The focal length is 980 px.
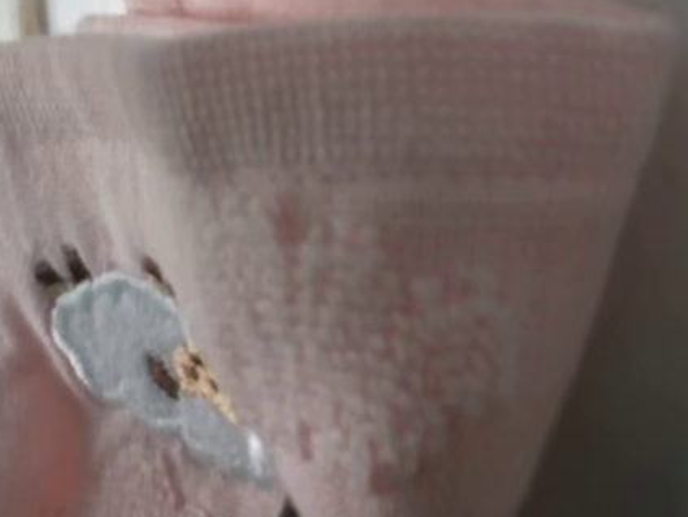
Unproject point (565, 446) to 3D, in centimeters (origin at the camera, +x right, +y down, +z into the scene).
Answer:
(3.0, 2.5, 13.1)

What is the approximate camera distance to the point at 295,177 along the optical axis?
0.301 feet

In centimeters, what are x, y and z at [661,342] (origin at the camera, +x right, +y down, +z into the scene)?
(3.8, 1.0, 11.7)

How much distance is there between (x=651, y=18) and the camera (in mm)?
104

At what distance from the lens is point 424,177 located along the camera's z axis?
8.9 cm

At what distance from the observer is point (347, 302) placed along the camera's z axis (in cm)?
9.0

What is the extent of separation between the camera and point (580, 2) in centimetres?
10.9

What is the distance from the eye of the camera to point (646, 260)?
0.115m

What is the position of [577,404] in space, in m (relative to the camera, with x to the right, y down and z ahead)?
(0.030, 0.019, 0.128)

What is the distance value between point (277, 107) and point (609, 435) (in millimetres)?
65

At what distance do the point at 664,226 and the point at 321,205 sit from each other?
0.145 feet

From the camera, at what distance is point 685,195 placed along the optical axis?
11.0 centimetres

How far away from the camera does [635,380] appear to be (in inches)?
4.77

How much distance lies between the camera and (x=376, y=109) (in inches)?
3.48
